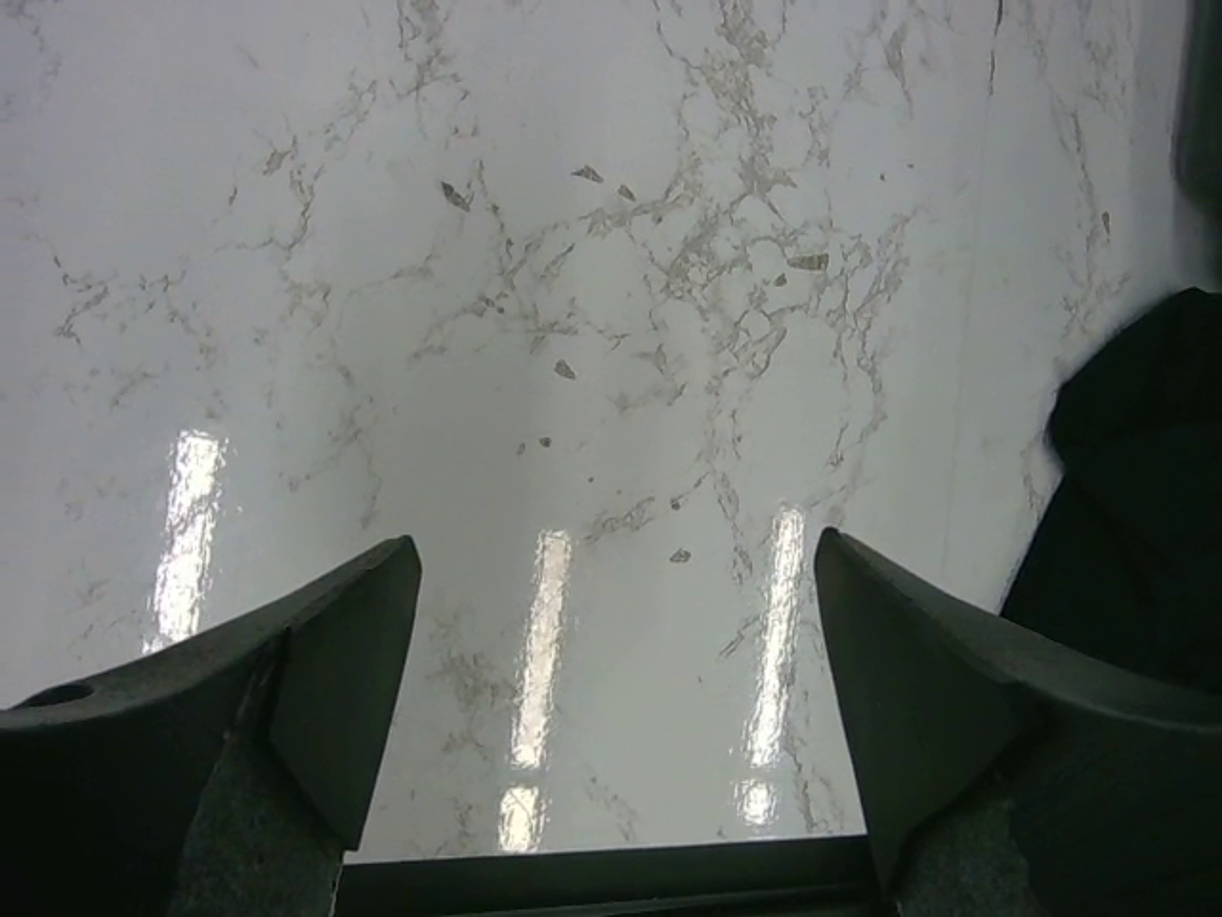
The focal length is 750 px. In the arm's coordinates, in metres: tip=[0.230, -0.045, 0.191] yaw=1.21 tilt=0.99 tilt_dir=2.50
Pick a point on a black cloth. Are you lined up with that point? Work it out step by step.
Black cloth: at (1117, 581)
Where the gripper would land if lowered vertically: (456, 527)
Gap right in the picture: about 0.403 m
Gap up in the picture: about -0.042 m
Picture right, in the arm's axes = (cos(yaw), sin(yaw)) = (cos(1.21), sin(1.21)) = (0.353, 0.936)
Picture up, in the arm's axes = (-sin(yaw), cos(yaw)) = (-0.936, 0.353)
Move = gap right * picture right + gap up * picture up = 0.403 * (0.353, 0.936) + (-0.042) * (-0.936, 0.353) = (0.182, 0.362) m
Goal = tip + move = (0.230, -0.045) + (0.182, 0.362) = (0.412, 0.317) m
Length of the move = sqrt(0.182^2 + 0.362^2) = 0.405 m
Lined up (within 0.02 m)? 0.405 >= 0.02, so no
